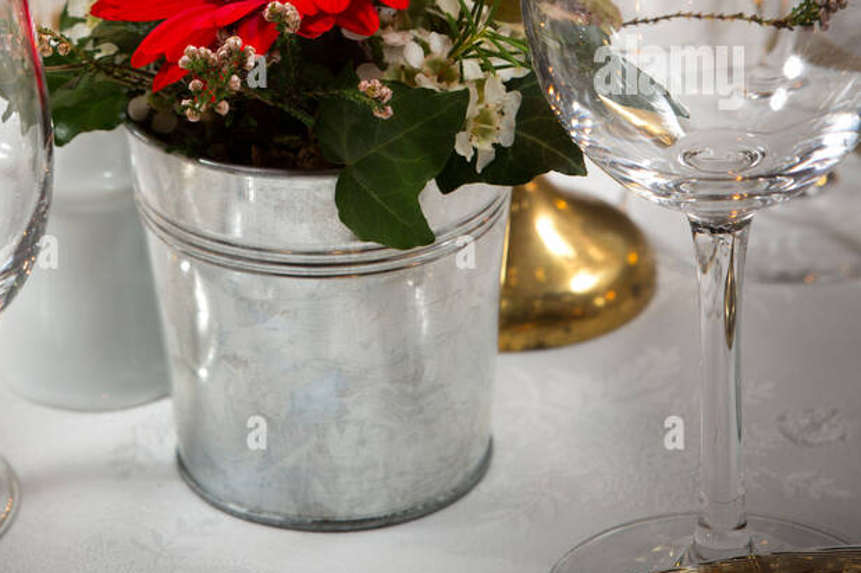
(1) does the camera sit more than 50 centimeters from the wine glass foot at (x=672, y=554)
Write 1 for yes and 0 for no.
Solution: 1
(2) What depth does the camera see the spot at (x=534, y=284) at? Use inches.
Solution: 39.1 inches
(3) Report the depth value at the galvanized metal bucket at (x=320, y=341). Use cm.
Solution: 88.8 centimeters
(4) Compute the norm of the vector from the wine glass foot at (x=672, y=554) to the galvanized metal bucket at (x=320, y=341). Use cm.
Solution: 10.7 centimeters
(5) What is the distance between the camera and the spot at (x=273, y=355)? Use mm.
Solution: 892 millimeters
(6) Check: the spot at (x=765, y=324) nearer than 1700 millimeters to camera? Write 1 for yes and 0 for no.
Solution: 1
